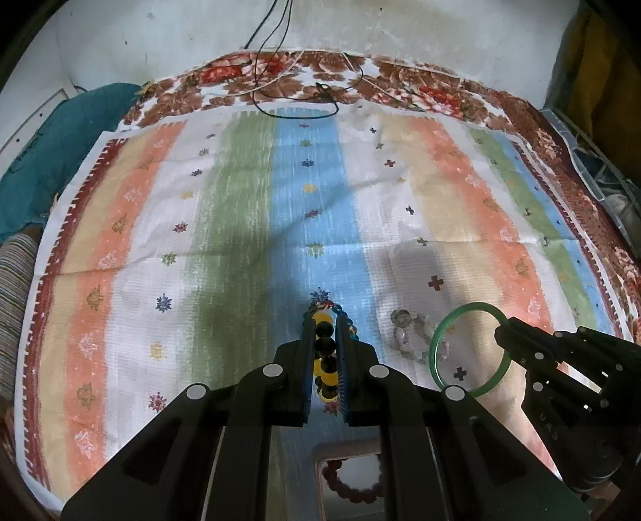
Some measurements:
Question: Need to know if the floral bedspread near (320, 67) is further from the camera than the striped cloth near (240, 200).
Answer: Yes.

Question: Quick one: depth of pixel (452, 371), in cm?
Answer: 22.6cm.

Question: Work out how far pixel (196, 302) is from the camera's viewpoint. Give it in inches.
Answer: 9.7in.

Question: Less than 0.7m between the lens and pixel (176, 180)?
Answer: Yes.

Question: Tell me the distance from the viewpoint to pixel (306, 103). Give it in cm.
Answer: 49.8cm.

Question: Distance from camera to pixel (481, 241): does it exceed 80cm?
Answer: No.

